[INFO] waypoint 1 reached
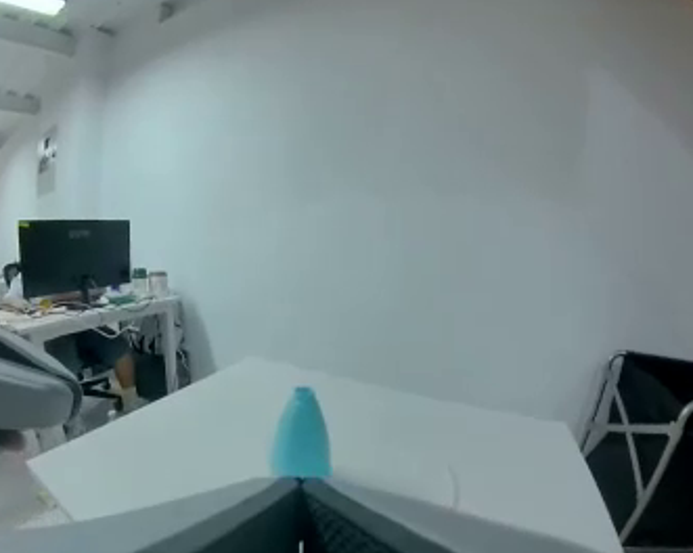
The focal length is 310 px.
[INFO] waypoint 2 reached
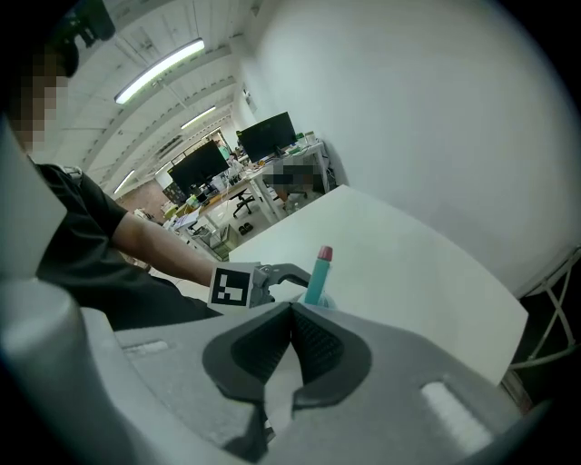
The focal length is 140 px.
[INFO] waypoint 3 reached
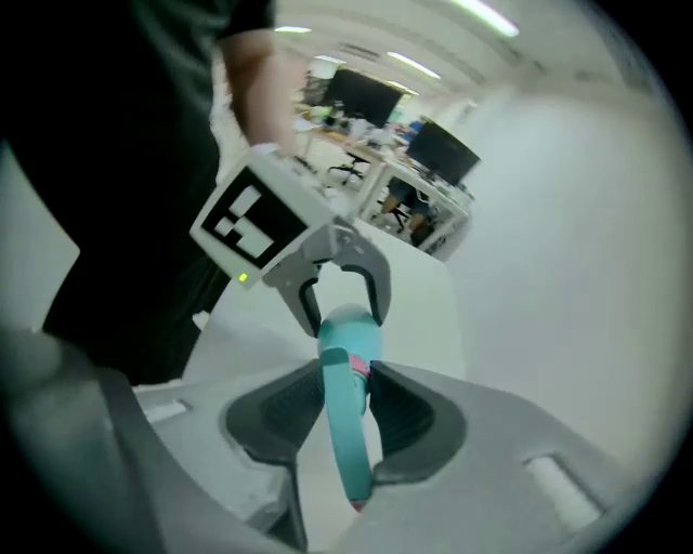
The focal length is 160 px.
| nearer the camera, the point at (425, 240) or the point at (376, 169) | the point at (376, 169) |
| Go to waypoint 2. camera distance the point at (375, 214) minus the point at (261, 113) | -1529 mm |
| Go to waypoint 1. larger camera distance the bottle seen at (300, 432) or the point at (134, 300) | the point at (134, 300) |
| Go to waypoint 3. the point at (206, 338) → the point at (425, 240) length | 1905 mm |
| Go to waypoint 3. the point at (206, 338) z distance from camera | 219 mm |
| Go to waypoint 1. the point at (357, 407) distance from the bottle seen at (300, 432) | 303 mm |
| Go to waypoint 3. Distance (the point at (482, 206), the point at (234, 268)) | 1917 mm |
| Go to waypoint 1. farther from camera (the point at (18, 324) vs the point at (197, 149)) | the point at (197, 149) |
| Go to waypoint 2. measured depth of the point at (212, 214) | 3119 mm |
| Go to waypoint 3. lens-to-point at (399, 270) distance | 482 mm |
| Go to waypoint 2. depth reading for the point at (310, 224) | 513 mm |
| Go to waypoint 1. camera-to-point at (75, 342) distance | 1378 mm |
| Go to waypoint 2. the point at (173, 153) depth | 3844 mm |
